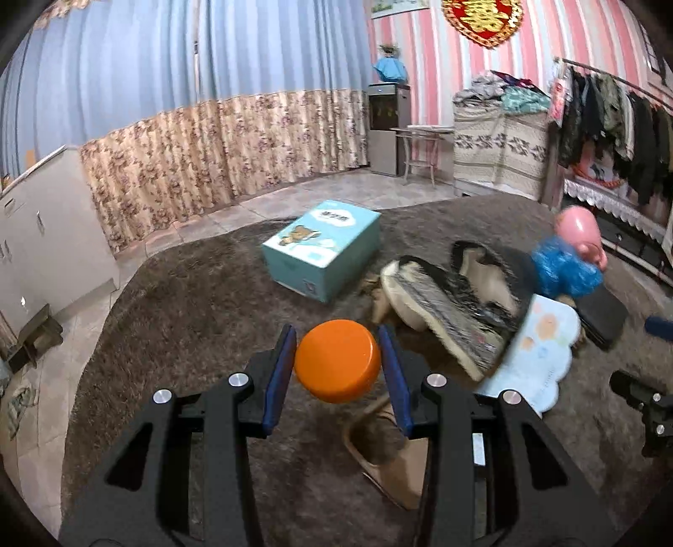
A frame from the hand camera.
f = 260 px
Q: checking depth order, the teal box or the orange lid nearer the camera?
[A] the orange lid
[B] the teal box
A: [A]
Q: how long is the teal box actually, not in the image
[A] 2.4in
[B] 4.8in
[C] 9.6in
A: [B]
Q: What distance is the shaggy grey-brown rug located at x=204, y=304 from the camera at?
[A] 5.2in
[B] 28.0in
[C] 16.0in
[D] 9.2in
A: [D]
